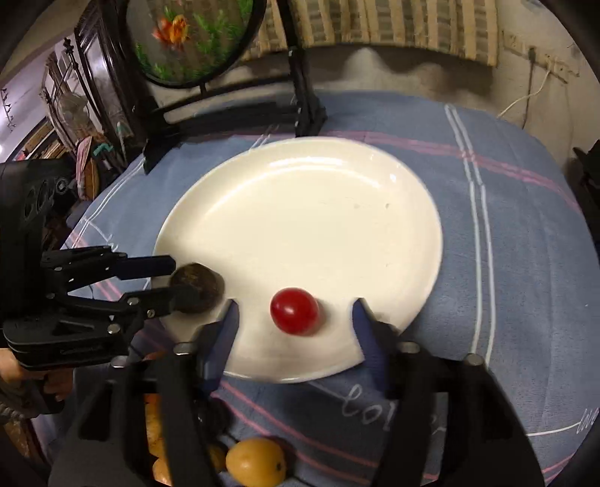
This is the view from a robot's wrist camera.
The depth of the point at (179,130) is 39.1cm.
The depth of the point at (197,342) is 7.9cm.
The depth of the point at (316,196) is 23.2cm.
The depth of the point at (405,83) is 65.5cm.
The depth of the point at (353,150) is 23.1cm.
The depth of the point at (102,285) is 22.6cm.
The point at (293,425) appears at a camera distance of 11.7cm.
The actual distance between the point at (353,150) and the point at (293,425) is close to 25.6cm.
